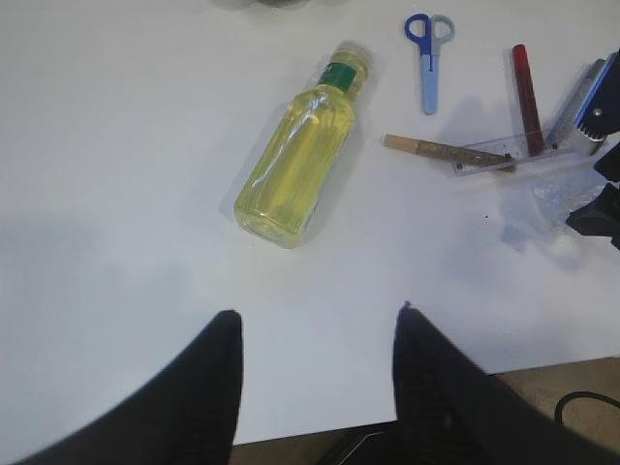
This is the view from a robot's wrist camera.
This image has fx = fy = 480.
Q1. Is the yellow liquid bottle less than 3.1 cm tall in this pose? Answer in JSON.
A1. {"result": false}

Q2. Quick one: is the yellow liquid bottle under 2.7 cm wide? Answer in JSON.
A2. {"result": false}

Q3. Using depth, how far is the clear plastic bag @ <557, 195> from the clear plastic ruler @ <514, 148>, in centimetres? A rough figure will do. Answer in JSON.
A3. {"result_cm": 6}

